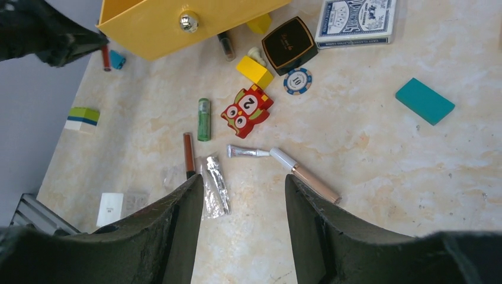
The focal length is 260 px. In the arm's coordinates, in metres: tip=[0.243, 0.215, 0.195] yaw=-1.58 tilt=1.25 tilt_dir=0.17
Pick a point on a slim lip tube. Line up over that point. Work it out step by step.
Slim lip tube: pixel (309, 176)
Going straight down, the gripper lands at: (320, 206)
Gap right in the image ≈ -0.006 m
Gap up in the image ≈ 0.035 m
Image right, in the arm's axes = (cos(yaw), sin(yaw)) = (cos(-1.58), sin(-1.58)) = (-0.009, -1.000)
Image up, in the arm's axes = (-sin(yaw), cos(yaw)) = (1.000, -0.009)
Move = gap right × image right + gap up × image up = -0.006 × (-0.009, -1.000) + 0.035 × (1.000, -0.009) = (0.035, 0.006) m
New position = tip + move = (0.243, 0.215) + (0.035, 0.006) = (0.278, 0.221) m
Distance to move = √(0.035² + 0.006²) = 0.036 m
Already lined up (within 0.02 m)? 0.036 ≥ 0.02, so no
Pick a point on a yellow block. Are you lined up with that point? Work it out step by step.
Yellow block: pixel (257, 73)
Going straight down, the gripper lands at: (320, 206)
Gap right in the image ≈ -0.063 m
Gap up in the image ≈ 0.182 m
Image right, in the arm's axes = (cos(yaw), sin(yaw)) = (cos(-1.58), sin(-1.58)) = (-0.009, -1.000)
Image up, in the arm's axes = (-sin(yaw), cos(yaw)) = (1.000, -0.009)
Move = gap right × image right + gap up × image up = -0.063 × (-0.009, -1.000) + 0.182 × (1.000, -0.009) = (0.183, 0.061) m
New position = tip + move = (0.243, 0.215) + (0.183, 0.061) = (0.426, 0.276) m
Distance to move = √(0.183² + 0.061²) = 0.193 m
Lined up (within 0.02 m)? 0.193 ≥ 0.02, so no
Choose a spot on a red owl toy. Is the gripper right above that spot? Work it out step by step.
Red owl toy: pixel (244, 113)
Going straight down, the gripper lands at: (320, 206)
Gap right in the image ≈ -0.088 m
Gap up in the image ≈ 0.129 m
Image right, in the arm's axes = (cos(yaw), sin(yaw)) = (cos(-1.58), sin(-1.58)) = (-0.009, -1.000)
Image up, in the arm's axes = (-sin(yaw), cos(yaw)) = (1.000, -0.009)
Move = gap right × image right + gap up × image up = -0.088 × (-0.009, -1.000) + 0.129 × (1.000, -0.009) = (0.130, 0.087) m
New position = tip + move = (0.243, 0.215) + (0.130, 0.087) = (0.373, 0.302) m
Distance to move = √(0.130² + 0.087²) = 0.156 m
Lined up (within 0.02 m)? 0.156 ≥ 0.02, so no
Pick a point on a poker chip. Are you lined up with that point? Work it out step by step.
Poker chip: pixel (298, 78)
Going straight down, the gripper lands at: (320, 206)
Gap right in the image ≈ -0.011 m
Gap up in the image ≈ 0.171 m
Image right, in the arm's axes = (cos(yaw), sin(yaw)) = (cos(-1.58), sin(-1.58)) = (-0.009, -1.000)
Image up, in the arm's axes = (-sin(yaw), cos(yaw)) = (1.000, -0.009)
Move = gap right × image right + gap up × image up = -0.011 × (-0.009, -1.000) + 0.171 × (1.000, -0.009) = (0.171, 0.009) m
New position = tip + move = (0.243, 0.215) + (0.171, 0.009) = (0.414, 0.224) m
Distance to move = √(0.171² + 0.009²) = 0.171 m
Lined up (within 0.02 m)? 0.171 ≥ 0.02, so no
